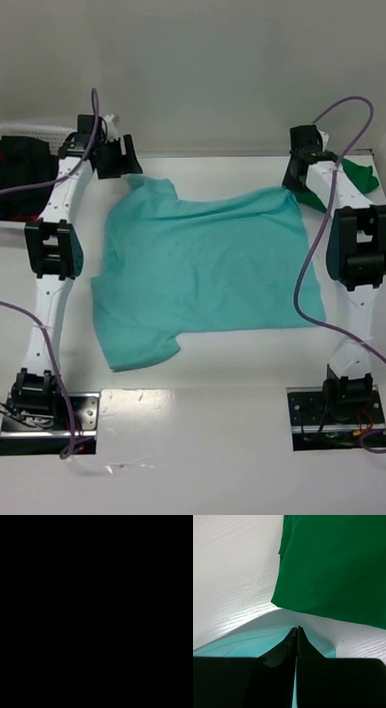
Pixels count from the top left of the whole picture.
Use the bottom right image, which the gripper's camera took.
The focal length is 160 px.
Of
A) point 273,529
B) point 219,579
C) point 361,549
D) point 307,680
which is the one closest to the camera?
point 307,680

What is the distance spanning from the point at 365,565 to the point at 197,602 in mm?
219

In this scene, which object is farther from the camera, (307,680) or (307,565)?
(307,565)

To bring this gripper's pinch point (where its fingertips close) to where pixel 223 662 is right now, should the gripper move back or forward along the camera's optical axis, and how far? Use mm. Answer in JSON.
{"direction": "back", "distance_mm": 114}

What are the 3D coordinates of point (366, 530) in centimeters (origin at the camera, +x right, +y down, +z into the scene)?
(7.8, -8.3, 15.2)

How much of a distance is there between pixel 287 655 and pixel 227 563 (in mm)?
172

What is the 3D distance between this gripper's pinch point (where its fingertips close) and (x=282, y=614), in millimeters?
66

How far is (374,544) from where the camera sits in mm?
153

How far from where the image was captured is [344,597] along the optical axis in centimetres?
16.6

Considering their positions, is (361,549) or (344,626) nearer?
(361,549)

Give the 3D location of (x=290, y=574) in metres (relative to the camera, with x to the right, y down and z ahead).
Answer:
(0.001, -0.039, 0.169)

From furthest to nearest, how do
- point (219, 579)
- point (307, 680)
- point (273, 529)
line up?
1. point (219, 579)
2. point (273, 529)
3. point (307, 680)

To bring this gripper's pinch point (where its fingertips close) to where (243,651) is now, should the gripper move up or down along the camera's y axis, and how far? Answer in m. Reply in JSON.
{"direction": "down", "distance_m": 0.039}

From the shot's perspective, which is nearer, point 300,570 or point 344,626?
point 300,570

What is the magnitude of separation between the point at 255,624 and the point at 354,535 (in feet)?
0.53

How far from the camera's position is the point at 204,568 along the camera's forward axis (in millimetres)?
216

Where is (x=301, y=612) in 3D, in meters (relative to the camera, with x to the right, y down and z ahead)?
(0.014, 0.001, 0.179)

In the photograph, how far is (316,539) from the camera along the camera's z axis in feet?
0.52

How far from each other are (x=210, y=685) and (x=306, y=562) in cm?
15.1

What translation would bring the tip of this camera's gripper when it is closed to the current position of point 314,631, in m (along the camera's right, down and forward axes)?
(0.026, 0.009, 0.060)

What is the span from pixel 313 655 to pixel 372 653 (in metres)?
0.16

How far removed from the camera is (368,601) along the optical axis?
16.3 centimetres

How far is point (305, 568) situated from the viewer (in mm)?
166

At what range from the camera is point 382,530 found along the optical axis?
150 millimetres

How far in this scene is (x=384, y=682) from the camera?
0.03 m

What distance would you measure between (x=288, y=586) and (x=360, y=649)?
0.425 ft

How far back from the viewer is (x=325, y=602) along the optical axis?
0.17 m
